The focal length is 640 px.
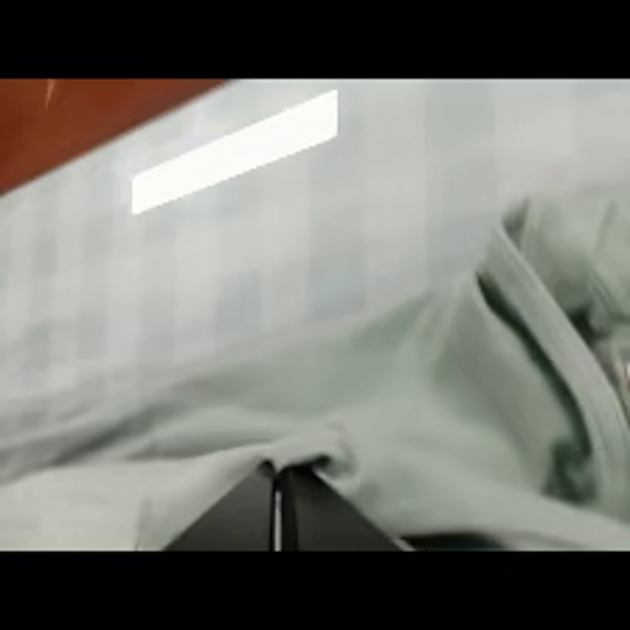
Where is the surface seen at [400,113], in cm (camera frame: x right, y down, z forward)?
(7.1, -13.3, 36.2)

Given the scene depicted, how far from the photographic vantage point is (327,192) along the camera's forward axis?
1.268ft

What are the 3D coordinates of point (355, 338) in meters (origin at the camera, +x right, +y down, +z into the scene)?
(0.046, -0.006, 0.356)

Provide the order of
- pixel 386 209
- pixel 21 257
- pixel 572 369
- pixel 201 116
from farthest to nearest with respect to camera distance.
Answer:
pixel 21 257 > pixel 201 116 > pixel 386 209 > pixel 572 369

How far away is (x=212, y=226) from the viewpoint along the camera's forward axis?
1.461ft

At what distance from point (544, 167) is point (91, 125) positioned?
39.3cm

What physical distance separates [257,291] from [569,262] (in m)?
0.19

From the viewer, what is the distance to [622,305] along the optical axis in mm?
269

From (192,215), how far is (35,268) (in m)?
0.20

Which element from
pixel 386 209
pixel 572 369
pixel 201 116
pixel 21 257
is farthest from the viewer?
pixel 21 257

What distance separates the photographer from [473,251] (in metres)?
0.32

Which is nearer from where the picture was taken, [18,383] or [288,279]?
[288,279]

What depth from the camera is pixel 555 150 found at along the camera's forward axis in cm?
30.5

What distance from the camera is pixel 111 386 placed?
493 mm

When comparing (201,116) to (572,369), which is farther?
(201,116)

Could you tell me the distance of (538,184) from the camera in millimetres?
307

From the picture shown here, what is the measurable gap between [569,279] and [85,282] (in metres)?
0.38

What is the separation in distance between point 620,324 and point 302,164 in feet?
0.69

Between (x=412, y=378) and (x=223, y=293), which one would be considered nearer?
(x=412, y=378)

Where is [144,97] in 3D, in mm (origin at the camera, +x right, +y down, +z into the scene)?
(-102, -202, 513)

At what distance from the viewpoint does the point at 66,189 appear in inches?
22.46

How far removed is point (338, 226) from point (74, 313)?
0.859 feet

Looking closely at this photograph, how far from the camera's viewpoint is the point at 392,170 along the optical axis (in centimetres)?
36.0
